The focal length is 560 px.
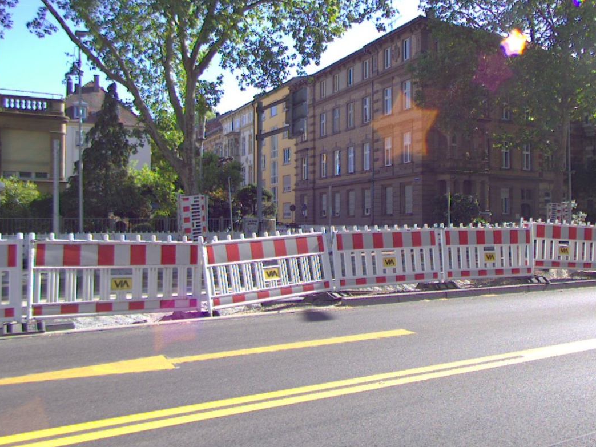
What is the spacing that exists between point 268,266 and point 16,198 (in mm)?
12163

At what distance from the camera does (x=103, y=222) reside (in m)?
25.0

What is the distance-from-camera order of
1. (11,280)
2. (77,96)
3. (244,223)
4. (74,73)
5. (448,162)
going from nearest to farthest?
(11,280)
(74,73)
(244,223)
(448,162)
(77,96)

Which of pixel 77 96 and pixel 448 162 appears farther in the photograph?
pixel 77 96

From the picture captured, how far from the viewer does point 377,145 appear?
4304cm

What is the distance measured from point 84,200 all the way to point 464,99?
65.4 feet

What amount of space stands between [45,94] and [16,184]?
5.77 metres

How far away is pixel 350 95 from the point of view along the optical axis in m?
46.8

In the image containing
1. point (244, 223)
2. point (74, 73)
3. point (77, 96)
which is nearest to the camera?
point (74, 73)

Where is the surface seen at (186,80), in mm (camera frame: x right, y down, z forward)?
(-4148, -5163, 21204)

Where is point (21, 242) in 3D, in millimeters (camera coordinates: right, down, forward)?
(-9701, 621, 20204)

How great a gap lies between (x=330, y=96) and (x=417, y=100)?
57.7 ft

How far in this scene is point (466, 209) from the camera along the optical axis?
36.4 metres

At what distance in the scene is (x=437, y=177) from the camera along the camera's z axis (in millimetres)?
39111

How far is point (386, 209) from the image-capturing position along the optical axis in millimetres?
42026

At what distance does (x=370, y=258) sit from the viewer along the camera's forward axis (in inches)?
980

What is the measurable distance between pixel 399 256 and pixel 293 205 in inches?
1233

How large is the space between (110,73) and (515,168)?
3445 centimetres

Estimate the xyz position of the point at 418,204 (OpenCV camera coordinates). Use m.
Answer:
(8.34, -1.26, 38.39)

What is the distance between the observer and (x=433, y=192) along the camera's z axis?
37.2 metres

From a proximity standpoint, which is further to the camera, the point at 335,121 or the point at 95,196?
the point at 335,121

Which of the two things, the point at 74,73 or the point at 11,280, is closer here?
the point at 11,280

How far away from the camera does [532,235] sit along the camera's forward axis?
35.6ft
